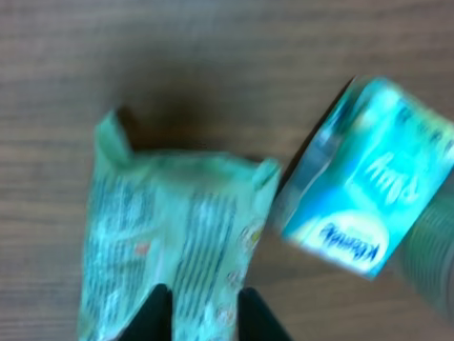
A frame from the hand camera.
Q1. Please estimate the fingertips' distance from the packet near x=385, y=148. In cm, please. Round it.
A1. ~9 centimeters

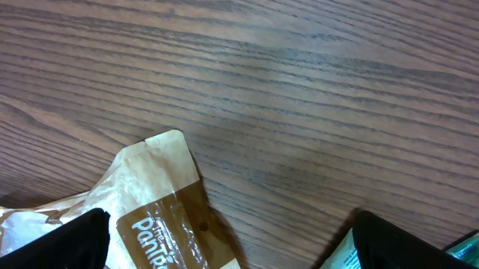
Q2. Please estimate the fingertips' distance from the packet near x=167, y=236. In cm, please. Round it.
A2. ~10 centimeters

